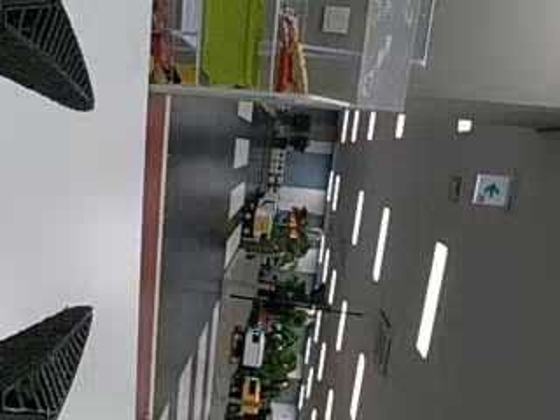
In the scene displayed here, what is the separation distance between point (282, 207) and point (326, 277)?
1.92 m

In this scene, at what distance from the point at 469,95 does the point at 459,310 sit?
7.744 feet

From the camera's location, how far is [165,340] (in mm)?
3519

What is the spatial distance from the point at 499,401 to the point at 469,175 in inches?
75.17

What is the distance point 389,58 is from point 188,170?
8.543ft

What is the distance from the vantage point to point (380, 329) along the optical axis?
18.757ft

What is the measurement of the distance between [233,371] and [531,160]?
20.639ft

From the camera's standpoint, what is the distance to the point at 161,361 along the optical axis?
137.48 inches

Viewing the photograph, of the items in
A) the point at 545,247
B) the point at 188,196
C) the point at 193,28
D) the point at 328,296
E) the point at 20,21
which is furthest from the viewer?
the point at 328,296

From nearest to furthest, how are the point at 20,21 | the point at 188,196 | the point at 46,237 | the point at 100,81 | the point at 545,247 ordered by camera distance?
the point at 20,21
the point at 46,237
the point at 100,81
the point at 545,247
the point at 188,196

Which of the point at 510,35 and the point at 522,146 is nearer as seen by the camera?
the point at 510,35

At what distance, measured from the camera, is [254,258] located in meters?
8.15

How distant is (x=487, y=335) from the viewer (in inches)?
124.61

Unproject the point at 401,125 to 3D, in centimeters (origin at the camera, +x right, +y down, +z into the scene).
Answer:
(184.5, -130.3, 598.6)

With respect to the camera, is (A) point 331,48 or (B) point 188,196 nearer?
(A) point 331,48

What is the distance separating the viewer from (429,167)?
473.6 cm

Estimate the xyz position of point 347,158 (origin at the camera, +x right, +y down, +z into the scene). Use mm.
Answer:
(1492, -1165, 8720)

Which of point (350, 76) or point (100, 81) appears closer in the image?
point (100, 81)

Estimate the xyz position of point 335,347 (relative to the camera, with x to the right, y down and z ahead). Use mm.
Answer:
(1101, 2800, 7845)

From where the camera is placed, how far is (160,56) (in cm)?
142.7

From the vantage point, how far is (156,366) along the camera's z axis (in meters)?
3.36

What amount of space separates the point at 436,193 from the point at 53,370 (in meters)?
4.66

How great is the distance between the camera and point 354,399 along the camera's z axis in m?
6.33
